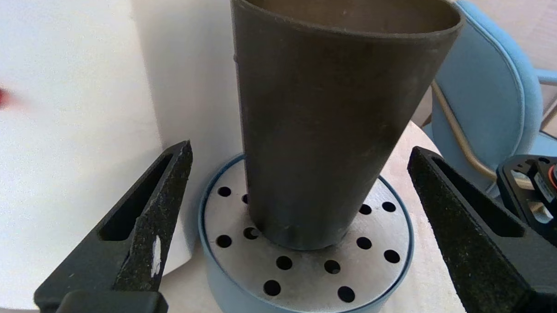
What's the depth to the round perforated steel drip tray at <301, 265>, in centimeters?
I'd say 15.2 cm.
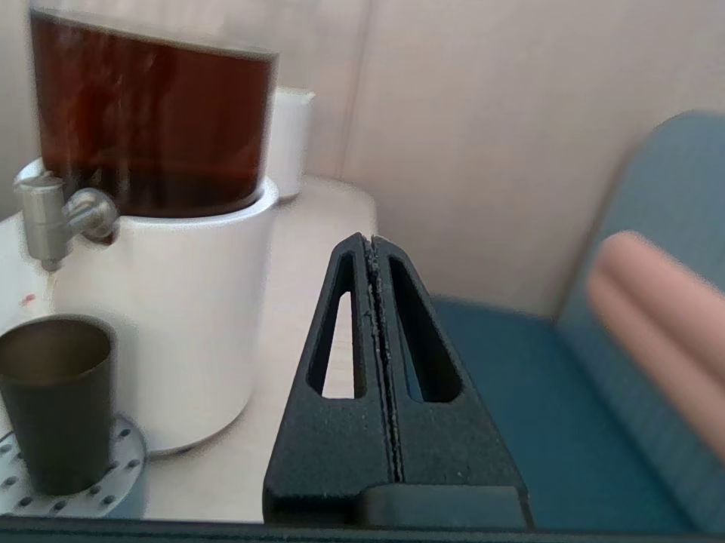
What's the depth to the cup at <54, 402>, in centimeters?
I'd say 28.7 cm.
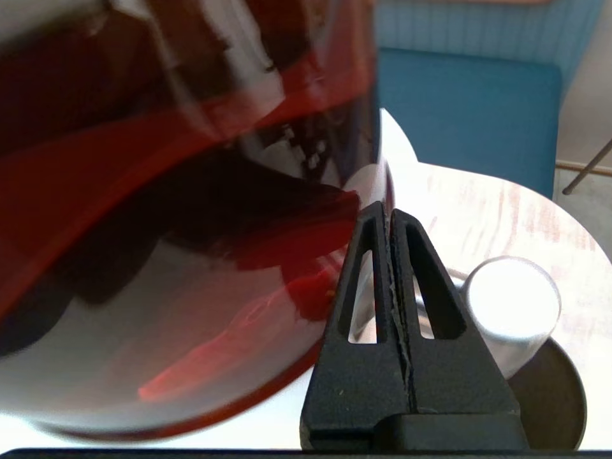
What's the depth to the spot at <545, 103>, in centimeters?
I'd say 92.6 cm.
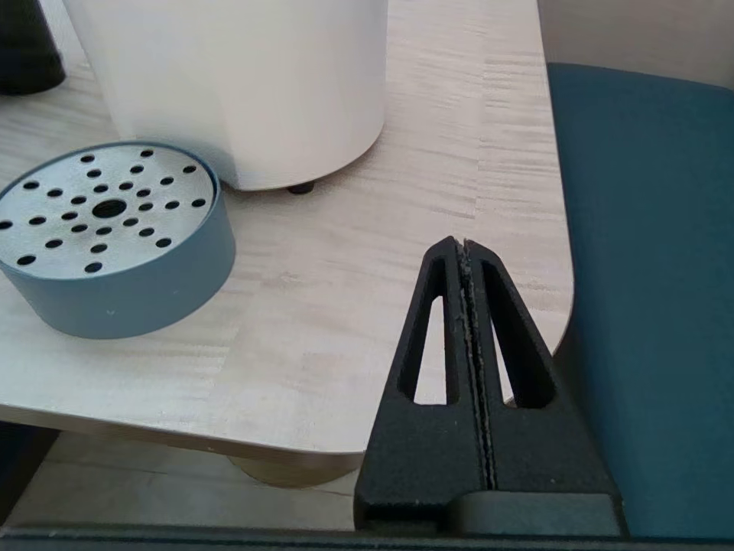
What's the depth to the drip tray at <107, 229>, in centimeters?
I'd say 27.8 cm.
